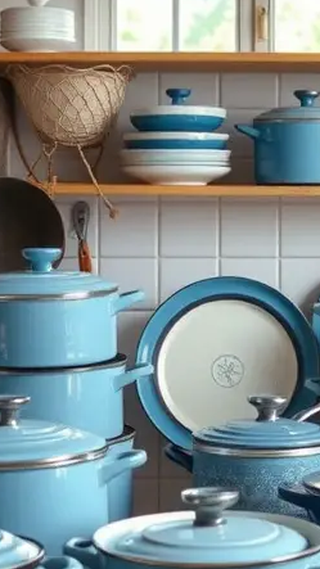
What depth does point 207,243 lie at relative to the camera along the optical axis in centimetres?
339

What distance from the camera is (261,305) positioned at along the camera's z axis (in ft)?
10.8

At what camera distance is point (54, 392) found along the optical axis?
205cm

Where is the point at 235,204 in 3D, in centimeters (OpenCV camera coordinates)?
(18, -19, 339)

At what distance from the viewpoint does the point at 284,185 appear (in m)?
3.17

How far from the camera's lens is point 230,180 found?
3386 mm

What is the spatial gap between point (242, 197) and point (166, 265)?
0.80ft

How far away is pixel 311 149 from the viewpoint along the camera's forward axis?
10.3 feet

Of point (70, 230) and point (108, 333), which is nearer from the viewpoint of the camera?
point (108, 333)

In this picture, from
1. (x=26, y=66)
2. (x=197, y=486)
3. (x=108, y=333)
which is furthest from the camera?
(x=26, y=66)

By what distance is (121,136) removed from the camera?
340 centimetres

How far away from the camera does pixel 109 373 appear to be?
6.87 feet

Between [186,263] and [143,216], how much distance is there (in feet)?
0.50

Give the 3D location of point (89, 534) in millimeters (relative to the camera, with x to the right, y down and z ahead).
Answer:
(-77, 274, 1575)

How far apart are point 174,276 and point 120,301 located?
1203mm

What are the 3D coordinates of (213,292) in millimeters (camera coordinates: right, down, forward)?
(124, 18, 3305)

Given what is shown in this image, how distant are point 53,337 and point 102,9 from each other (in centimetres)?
152

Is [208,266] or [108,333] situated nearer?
[108,333]

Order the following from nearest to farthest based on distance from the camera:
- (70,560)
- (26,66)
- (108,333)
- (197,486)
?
(70,560) → (197,486) → (108,333) → (26,66)

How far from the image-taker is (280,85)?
11.1 ft

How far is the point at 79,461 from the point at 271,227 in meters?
1.88

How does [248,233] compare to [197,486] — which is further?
[248,233]

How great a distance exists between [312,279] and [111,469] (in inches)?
71.1
